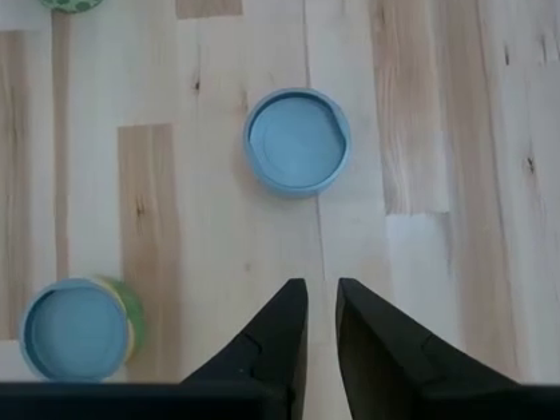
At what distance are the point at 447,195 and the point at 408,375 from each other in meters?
0.251

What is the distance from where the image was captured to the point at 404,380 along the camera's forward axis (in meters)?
0.061

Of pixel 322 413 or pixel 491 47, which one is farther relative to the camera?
pixel 491 47

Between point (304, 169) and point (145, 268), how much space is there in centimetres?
12.3

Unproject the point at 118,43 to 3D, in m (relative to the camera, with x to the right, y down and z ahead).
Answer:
(-0.112, -0.115, 0.304)

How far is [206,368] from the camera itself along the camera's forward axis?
6.2cm

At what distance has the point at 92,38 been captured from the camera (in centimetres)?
30.5

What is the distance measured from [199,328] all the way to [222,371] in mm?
231

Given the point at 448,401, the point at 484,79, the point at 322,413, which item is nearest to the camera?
the point at 448,401

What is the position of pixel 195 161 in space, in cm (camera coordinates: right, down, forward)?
(-5.6, -3.3, 29.5)

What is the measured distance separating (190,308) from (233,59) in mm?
171

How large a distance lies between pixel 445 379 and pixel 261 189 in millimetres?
239

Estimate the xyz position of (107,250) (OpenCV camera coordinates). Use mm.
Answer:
(-114, 27, 288)

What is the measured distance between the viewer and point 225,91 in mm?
300

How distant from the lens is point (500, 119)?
297mm

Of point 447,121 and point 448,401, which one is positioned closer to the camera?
point 448,401

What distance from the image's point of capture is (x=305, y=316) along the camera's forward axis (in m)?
0.085

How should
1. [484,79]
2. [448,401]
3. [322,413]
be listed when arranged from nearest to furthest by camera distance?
1. [448,401]
2. [322,413]
3. [484,79]

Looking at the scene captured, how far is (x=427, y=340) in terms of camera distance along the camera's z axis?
0.071 meters

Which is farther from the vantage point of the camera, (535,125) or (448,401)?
(535,125)

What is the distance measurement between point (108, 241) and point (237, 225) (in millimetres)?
86

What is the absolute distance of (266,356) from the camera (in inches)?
2.60

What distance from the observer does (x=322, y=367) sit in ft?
0.914
